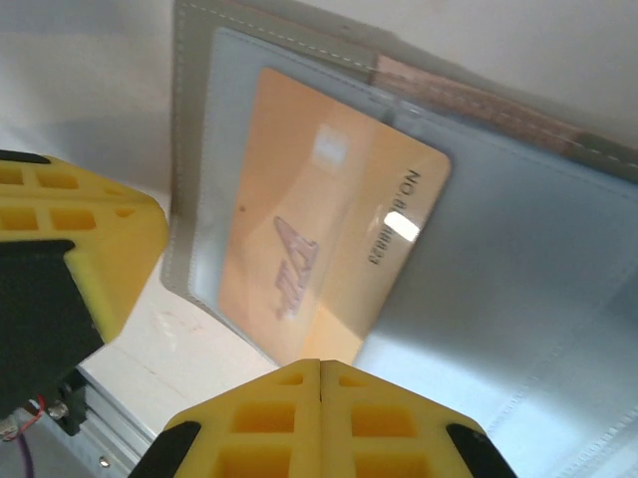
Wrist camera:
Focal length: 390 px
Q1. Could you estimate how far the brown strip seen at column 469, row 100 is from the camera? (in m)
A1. 0.083 m.

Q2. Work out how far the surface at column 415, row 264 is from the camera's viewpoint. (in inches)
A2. 3.9 in.

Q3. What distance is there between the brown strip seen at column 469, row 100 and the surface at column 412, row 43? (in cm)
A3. 1.8 cm.

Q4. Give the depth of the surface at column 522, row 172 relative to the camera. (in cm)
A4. 8.1 cm.

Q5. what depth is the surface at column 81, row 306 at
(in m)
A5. 0.102 m.

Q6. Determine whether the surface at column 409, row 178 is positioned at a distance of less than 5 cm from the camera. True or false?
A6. False.

